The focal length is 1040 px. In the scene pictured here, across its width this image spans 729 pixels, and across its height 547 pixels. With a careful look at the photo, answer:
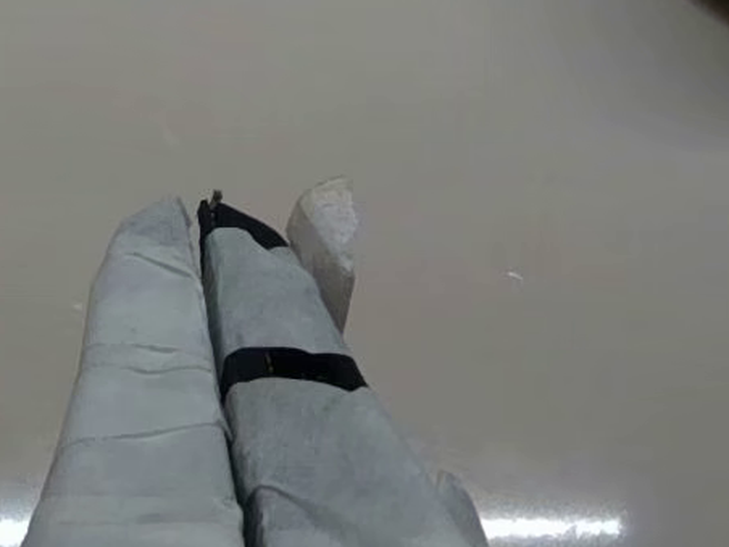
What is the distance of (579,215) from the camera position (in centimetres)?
23.6

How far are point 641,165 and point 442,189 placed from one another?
45 millimetres

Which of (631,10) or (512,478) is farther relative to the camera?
(631,10)

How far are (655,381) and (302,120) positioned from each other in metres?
0.090

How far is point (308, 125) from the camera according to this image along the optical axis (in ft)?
0.775

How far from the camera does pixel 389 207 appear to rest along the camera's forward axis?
0.719 ft

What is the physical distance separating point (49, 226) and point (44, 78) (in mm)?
41

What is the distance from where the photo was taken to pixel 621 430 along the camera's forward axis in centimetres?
21.1

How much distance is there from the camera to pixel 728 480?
0.210 m

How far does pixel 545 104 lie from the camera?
25.2 cm

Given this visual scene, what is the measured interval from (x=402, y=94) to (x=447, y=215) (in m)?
0.033

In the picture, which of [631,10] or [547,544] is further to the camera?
[631,10]

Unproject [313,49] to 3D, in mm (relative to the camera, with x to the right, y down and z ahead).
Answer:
(-13, -53, 248)

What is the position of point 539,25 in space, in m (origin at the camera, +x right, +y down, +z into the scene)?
(0.040, -0.059, 0.265)

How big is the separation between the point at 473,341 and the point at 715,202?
0.066 meters

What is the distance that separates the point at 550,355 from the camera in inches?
8.53

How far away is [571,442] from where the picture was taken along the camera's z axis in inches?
8.18

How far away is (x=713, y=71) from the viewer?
26.5cm

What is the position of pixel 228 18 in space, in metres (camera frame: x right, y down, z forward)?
(-0.033, -0.061, 0.248)

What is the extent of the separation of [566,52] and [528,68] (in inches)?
0.45
